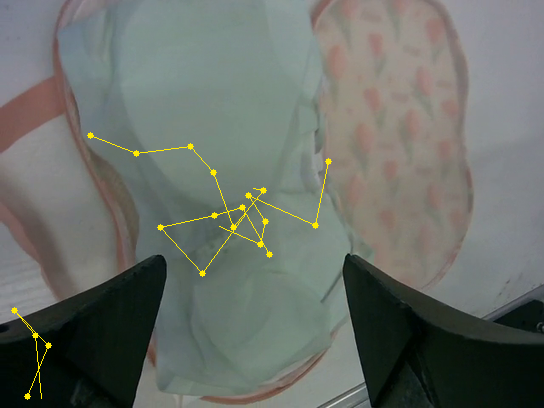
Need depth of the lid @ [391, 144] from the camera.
~323 mm.
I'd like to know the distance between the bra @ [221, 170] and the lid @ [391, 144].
~190 mm.
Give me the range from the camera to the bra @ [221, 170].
~207 mm.
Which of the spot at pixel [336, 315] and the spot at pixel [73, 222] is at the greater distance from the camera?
The spot at pixel [336, 315].
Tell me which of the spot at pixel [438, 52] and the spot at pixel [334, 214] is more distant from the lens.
The spot at pixel [438, 52].
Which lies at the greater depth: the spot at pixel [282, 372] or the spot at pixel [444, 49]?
The spot at pixel [444, 49].
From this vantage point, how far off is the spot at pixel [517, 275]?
~439 mm.
